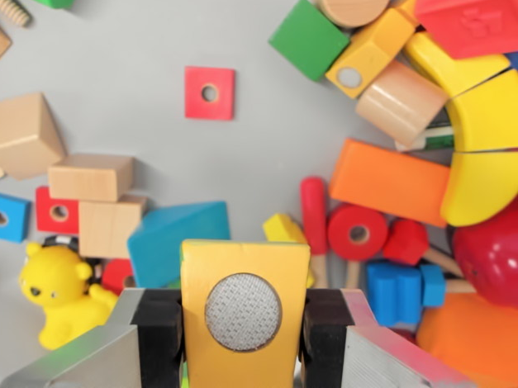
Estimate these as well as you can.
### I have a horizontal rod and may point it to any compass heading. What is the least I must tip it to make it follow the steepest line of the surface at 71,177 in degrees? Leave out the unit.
2

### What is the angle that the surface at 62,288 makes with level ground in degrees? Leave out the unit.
35

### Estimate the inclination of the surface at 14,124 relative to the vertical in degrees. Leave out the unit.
43

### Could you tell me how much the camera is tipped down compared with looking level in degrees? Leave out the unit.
73

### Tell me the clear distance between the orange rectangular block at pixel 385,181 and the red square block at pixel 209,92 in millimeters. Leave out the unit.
83

